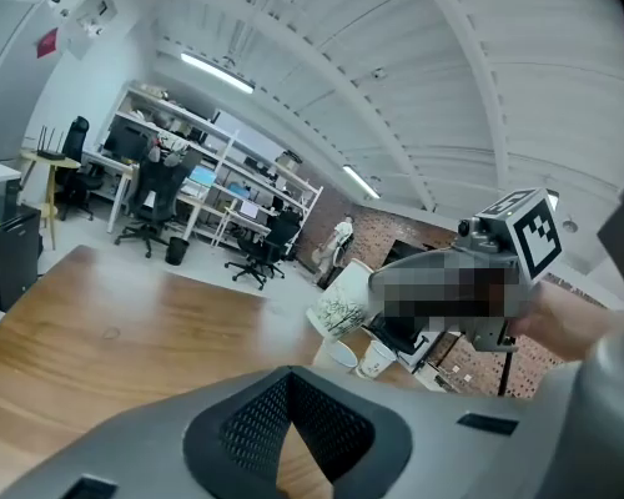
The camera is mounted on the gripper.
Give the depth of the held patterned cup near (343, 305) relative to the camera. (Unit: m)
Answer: 0.194 m.
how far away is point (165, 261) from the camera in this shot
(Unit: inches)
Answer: 66.0 in.
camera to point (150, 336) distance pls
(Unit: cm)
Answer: 20.2 cm.
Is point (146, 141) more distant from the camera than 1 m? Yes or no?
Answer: Yes.
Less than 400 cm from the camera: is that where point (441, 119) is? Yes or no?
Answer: Yes.
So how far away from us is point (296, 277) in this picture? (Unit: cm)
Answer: 401.3 cm.
